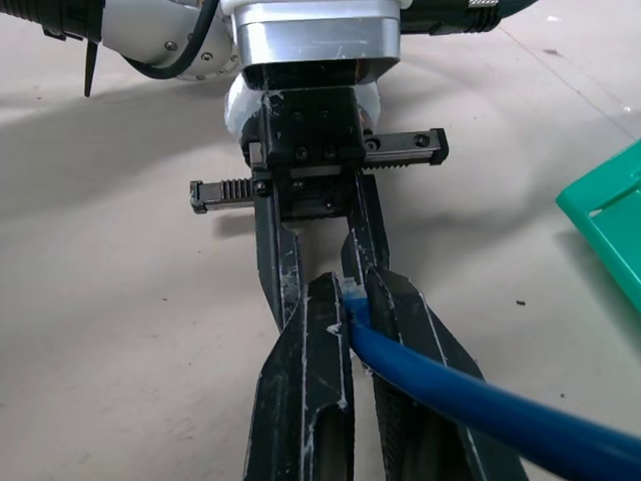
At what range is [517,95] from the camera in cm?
23.4

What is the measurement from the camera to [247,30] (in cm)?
9.6

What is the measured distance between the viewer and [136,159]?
0.673 ft

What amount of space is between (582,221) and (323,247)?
10.5 cm

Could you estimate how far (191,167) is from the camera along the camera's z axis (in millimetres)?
202

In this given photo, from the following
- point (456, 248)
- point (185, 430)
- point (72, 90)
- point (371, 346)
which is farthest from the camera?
point (72, 90)

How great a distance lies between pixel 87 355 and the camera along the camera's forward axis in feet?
0.49

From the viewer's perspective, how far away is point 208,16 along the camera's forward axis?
183mm

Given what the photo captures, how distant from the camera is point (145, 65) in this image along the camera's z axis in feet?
0.68

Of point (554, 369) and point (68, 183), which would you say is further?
point (68, 183)

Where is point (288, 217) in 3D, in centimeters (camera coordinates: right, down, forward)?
(-1.2, -1.0, 17.3)

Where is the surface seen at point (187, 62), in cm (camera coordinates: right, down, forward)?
(-6.6, -9.0, 20.0)

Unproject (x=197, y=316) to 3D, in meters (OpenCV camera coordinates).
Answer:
(-0.048, 0.030, 0.159)

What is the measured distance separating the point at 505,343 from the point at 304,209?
95mm

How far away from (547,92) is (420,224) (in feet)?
0.44

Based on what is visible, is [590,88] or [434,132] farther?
[590,88]

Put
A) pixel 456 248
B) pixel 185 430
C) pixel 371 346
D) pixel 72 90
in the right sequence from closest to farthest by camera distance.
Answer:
pixel 371 346 → pixel 185 430 → pixel 456 248 → pixel 72 90

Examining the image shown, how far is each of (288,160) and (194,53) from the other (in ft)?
0.34

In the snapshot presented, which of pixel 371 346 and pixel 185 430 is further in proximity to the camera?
pixel 185 430

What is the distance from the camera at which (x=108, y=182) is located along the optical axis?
7.72 inches

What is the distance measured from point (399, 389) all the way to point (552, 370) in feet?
0.38

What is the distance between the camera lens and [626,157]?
0.496 feet

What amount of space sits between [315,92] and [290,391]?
4.16 inches
